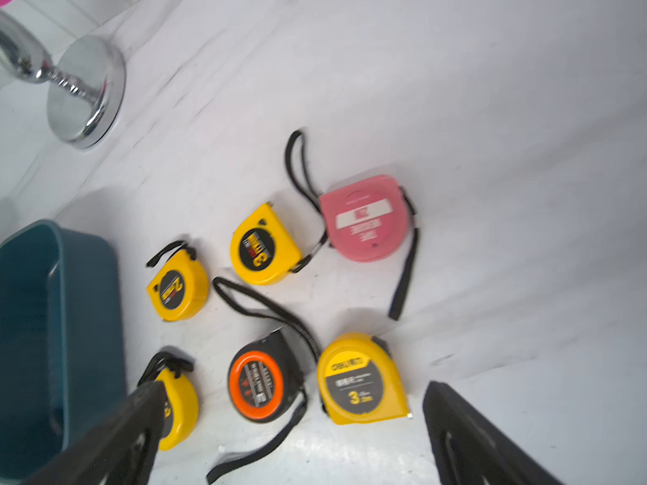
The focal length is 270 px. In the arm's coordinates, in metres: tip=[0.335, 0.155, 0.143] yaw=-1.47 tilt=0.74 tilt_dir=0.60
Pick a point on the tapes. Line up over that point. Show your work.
Tapes: pixel (362, 377)
Spot straight below the gripper: (355, 346)
Gap right in the picture ≈ 0.004 m
Gap up in the picture ≈ -0.019 m
Picture right, in the arm's axes = (cos(yaw), sin(yaw)) = (cos(-1.47), sin(-1.47)) = (0.101, -0.995)
Picture up, in the arm's axes = (-sin(yaw), cos(yaw)) = (0.995, 0.101)
Move = gap right × picture right + gap up × picture up = 0.004 × (0.101, -0.995) + (-0.019) × (0.995, 0.101) = (-0.019, -0.006) m
Goal = tip + move = (0.335, 0.155) + (-0.019, -0.006) = (0.316, 0.149) m
Distance to move = √((-0.019)² + (-0.006)²) = 0.01992 m
Lined up to begin with (within 0.02 m)? 0.01992 < 0.02, so yes
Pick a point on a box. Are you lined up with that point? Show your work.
Box: pixel (22, 335)
Spot straight below the gripper: (355, 346)
Gap right in the picture ≈ -0.420 m
Gap up in the picture ≈ -0.018 m (as if seen from straight overhead; perspective puts the point's pixel above the landing spot)
Picture right, in the arm's axes = (cos(yaw), sin(yaw)) = (cos(-1.47), sin(-1.47)) = (0.101, -0.995)
Picture up, in the arm's axes = (-sin(yaw), cos(yaw)) = (0.995, 0.101)
Move = gap right × picture right + gap up × picture up = -0.420 × (0.101, -0.995) + (-0.018) × (0.995, 0.101) = (-0.060, 0.416) m
Goal = tip + move = (0.335, 0.155) + (-0.060, 0.416) = (0.275, 0.571) m
Distance to move = √((-0.060)² + 0.416²) = 0.420 m
Lined up (within 0.02 m)? 0.420 ≥ 0.02, so no
